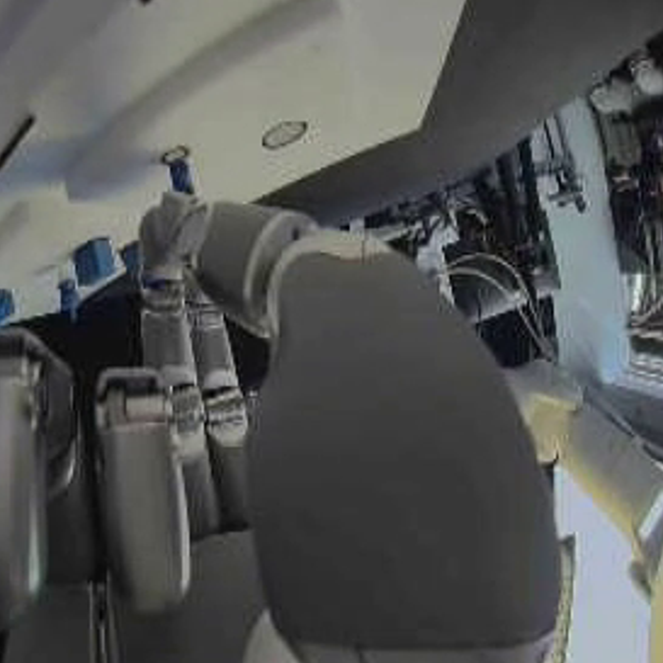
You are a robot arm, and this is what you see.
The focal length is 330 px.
distance camera to the spot at (523, 241) (mm)	583
greater camera distance (the spot at (180, 154), the spot at (168, 35))	spot at (180, 154)
the spot at (520, 93)-the spot at (95, 168) closer to camera	spot at (95, 168)
